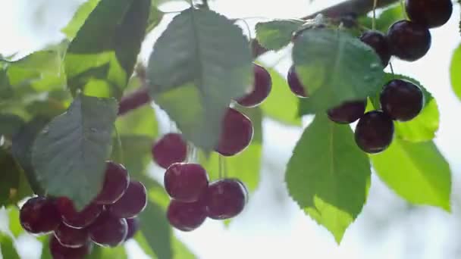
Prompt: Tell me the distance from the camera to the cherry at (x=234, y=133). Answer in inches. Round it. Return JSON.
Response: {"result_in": 16}

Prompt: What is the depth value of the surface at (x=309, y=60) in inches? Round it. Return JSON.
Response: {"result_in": 14}

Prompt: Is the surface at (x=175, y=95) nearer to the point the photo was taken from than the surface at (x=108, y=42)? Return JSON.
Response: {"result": true}

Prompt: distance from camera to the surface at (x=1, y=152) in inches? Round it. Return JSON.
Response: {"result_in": 19}

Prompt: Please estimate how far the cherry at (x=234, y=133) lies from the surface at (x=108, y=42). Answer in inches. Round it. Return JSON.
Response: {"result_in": 2}

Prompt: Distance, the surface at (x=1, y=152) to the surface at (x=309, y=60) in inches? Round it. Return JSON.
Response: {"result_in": 7}

